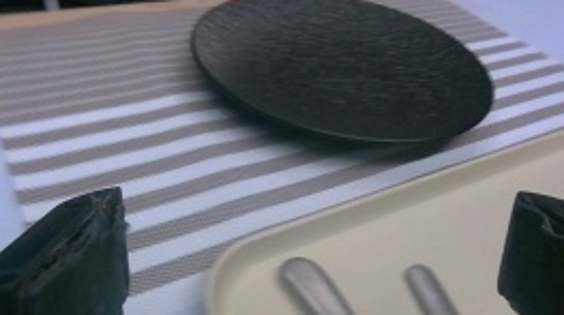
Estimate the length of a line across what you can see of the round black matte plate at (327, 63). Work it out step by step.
Actual span ~ 20.1 cm
Edges: (194, 37), (493, 97)
Apparent span = sqrt((493 - 194)**2 + (97 - 37)**2) = 305 px
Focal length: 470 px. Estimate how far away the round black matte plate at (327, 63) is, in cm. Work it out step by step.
Distance from the camera = focal length * actual span / apparent span = 470 * 20.1 / 305 = 31.0 cm
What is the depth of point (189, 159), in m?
0.255
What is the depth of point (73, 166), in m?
0.240
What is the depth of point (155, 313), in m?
0.185
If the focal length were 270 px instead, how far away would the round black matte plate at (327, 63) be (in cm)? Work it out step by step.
Distance from the camera = focal length * actual span / apparent span = 270 * 20.1 / 305 = 17.8 cm
